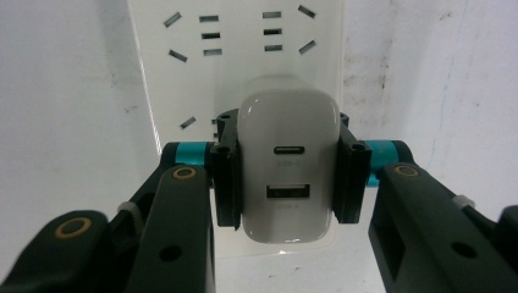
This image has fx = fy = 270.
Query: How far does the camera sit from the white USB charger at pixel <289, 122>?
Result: 8.4 cm
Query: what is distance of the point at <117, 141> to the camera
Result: 14.8 cm
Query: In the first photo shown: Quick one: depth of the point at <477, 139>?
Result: 16.4 cm
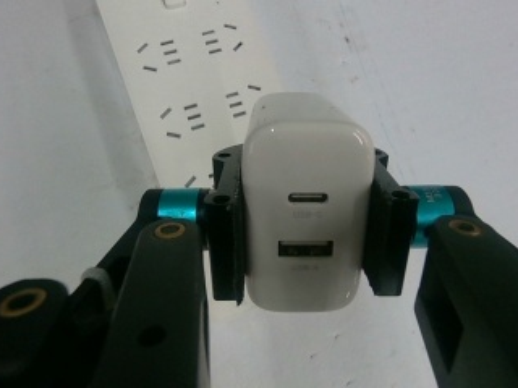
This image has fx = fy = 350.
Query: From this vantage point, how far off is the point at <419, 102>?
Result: 25.9 cm
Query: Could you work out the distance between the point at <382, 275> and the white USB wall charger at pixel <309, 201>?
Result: 2.6 cm
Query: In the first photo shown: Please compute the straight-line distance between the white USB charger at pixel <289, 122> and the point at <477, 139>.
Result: 15.0 cm
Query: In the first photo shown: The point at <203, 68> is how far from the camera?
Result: 11.2 cm
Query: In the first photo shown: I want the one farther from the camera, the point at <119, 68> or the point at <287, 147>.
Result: the point at <119, 68>
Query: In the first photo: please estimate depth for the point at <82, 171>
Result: 15.2 cm
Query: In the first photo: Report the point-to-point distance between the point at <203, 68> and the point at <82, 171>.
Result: 10.0 cm
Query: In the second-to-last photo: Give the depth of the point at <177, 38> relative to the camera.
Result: 10.7 cm
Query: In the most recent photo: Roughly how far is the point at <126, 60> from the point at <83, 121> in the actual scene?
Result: 5.0 cm
